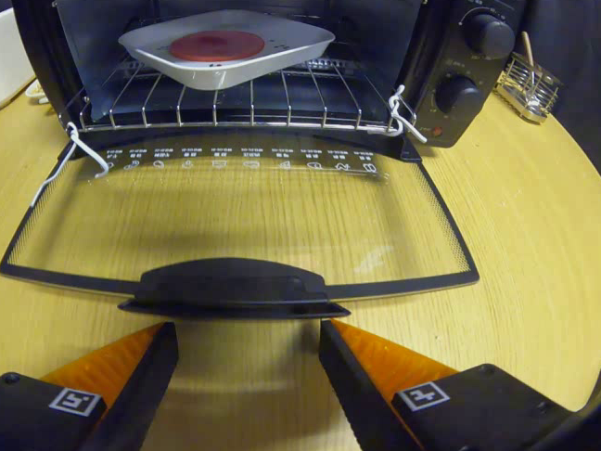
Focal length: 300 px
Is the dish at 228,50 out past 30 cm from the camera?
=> no
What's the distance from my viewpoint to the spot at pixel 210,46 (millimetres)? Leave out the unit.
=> 167
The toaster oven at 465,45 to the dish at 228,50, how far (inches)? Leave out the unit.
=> 6.3
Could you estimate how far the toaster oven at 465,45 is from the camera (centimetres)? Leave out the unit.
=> 14.3
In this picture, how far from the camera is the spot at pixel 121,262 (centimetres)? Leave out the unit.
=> 15.6
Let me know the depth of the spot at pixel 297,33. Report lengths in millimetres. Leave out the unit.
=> 194
